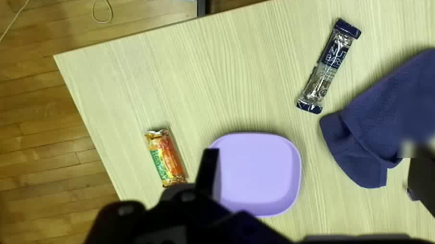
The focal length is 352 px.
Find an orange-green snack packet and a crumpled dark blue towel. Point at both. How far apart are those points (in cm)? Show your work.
Orange-green snack packet: pixel (165, 159), depth ~ 65.6 cm
Crumpled dark blue towel: pixel (381, 115), depth ~ 60.3 cm
Difference across the image ~ 39.1 cm
Depth difference = 65.6 - 60.3 = 5.3 cm
Straight-line distance = sqrt(difference across the image**2 + depth difference**2) = sqrt(39.1**2 + 5.3**2) = 39.5 cm
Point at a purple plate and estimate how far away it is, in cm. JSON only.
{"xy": [256, 172], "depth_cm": 69.5}
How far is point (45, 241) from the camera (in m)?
1.683
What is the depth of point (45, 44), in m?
1.309
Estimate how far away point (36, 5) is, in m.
1.257
